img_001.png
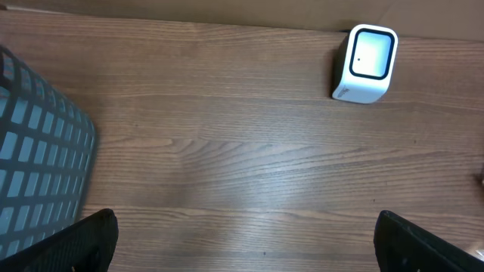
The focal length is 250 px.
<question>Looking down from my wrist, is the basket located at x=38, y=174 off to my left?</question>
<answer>Yes</answer>
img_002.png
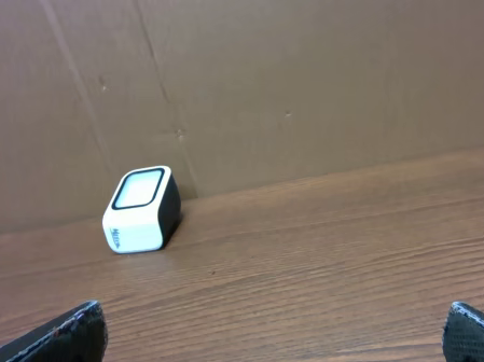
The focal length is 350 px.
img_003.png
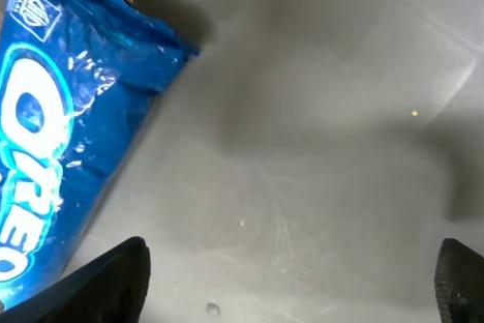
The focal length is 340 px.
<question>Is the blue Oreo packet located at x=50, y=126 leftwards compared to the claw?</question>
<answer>Yes</answer>
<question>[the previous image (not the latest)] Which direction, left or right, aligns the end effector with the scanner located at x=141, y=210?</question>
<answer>Left</answer>
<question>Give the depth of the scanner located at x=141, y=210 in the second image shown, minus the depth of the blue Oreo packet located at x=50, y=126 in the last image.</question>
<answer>39.6 cm</answer>
